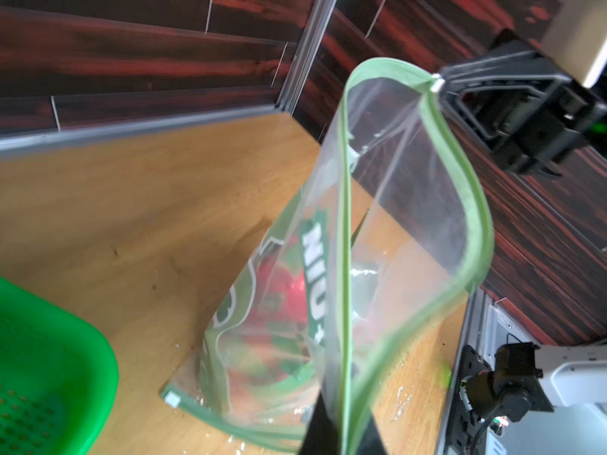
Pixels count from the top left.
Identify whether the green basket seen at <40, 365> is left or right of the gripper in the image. Pretty sure it's left.
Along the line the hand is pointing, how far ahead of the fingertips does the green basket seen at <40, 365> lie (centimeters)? Estimated 8.6 centimeters.
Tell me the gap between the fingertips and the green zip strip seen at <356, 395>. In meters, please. It measures 0.024 meters.
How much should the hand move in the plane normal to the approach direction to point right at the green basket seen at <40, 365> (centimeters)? Move 25.7 centimeters to the left and 11.0 centimeters down.
